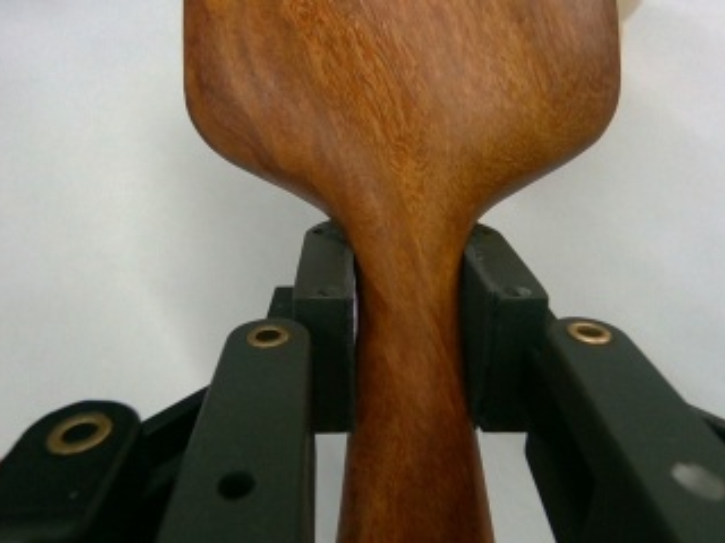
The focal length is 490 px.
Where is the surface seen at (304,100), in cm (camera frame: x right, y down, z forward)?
(-1.1, -3.2, 9.2)

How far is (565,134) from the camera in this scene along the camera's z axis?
9.6cm

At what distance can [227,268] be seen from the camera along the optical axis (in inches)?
7.65

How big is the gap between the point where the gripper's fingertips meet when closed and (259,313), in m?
0.085

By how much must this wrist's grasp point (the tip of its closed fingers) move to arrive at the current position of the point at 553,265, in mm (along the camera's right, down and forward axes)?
(65, -9, 78)

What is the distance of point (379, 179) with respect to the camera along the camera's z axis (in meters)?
0.092

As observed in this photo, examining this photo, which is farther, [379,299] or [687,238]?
[687,238]

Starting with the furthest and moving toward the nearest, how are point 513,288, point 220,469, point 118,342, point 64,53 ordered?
point 64,53
point 118,342
point 513,288
point 220,469

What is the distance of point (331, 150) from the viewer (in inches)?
3.67

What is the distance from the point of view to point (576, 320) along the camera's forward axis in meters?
0.078

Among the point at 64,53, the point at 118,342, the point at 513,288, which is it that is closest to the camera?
the point at 513,288

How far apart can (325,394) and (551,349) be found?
0.120ft

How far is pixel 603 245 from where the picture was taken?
196 mm

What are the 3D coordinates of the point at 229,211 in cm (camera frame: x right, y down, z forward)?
(-5.7, -2.6, 21.1)

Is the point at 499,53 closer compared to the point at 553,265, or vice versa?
the point at 499,53

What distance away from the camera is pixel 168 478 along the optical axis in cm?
6.6

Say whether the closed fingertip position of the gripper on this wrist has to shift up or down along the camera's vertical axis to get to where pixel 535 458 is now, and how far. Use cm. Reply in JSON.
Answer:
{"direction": "down", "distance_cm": 2.3}

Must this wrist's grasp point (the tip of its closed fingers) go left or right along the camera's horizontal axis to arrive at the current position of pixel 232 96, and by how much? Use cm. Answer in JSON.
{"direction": "left", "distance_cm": 3.4}

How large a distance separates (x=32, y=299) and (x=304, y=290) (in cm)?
16.0

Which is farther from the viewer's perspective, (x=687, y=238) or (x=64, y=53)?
(x=64, y=53)

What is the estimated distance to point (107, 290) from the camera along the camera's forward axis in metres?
0.190

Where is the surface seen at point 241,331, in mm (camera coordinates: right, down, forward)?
(-19, 9, 76)

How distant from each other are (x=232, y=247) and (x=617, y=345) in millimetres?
158

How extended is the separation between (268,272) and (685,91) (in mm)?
231

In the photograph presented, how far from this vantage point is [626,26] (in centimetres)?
29.0

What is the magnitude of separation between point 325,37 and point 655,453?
0.270 feet

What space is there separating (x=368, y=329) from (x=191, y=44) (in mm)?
65
